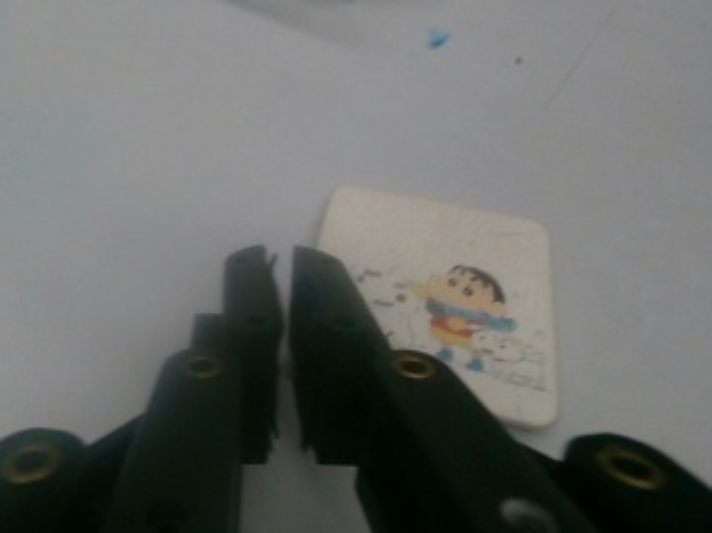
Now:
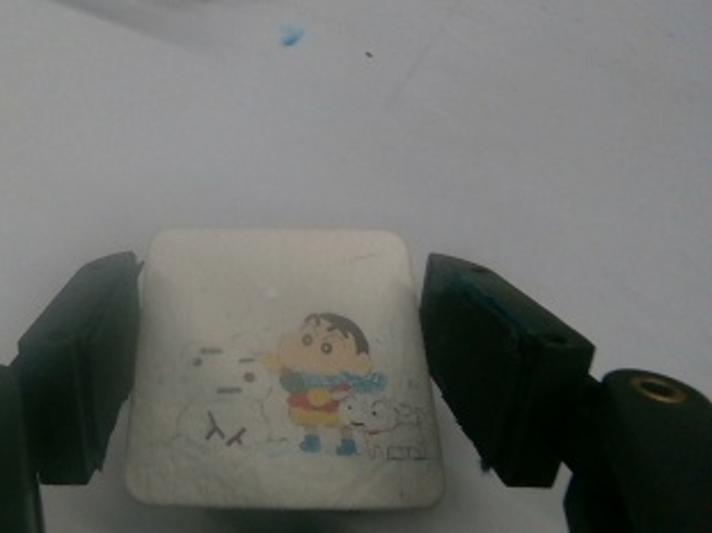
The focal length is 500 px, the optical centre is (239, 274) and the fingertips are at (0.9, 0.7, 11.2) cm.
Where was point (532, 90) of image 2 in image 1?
[694, 102]
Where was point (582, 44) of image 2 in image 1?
out of view
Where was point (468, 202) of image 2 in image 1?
[625, 202]
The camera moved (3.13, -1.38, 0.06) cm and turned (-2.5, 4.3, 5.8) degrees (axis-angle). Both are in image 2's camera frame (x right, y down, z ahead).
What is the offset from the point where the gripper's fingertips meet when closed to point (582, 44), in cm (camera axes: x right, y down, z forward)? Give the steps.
Match in image 1: out of view, so can't triangulate
Depth ~ 18.2 cm
Right of the camera ~ 12.7 cm
Down from the camera ~ -8.5 cm
From the fingertips = (right, down, depth) - fingertips = (12.7, -8.5, 18.2) - (0.9, 0.7, 11.2) = (11.8, -9.2, 7.0) cm
Between the fingers? no
